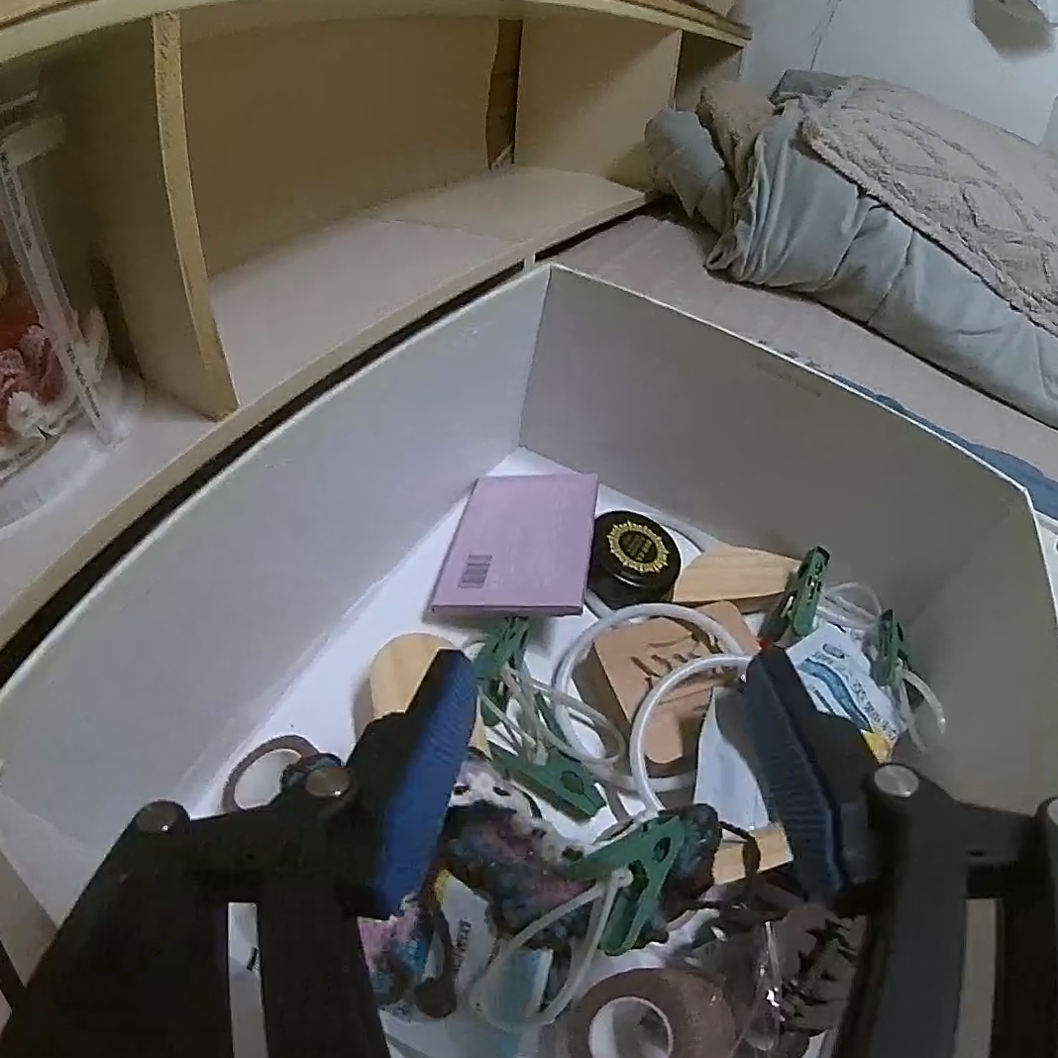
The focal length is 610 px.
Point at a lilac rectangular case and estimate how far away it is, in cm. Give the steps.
Pixel: (520, 548)
Endpoints: (453, 542), (590, 545)
Span in the image = √((590 - 453)² + (545 - 542)²) = 137 px
True span ≈ 6.3 cm
Depth = focal length × true span / span in the image = 610 × 6.3 / 137 = 28.1 cm
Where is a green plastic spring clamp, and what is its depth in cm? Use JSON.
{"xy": [647, 852], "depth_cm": 16.0}
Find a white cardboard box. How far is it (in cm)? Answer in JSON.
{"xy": [240, 628], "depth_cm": 16.9}
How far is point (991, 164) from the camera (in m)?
0.57
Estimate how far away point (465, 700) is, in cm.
10.4
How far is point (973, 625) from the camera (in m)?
0.24
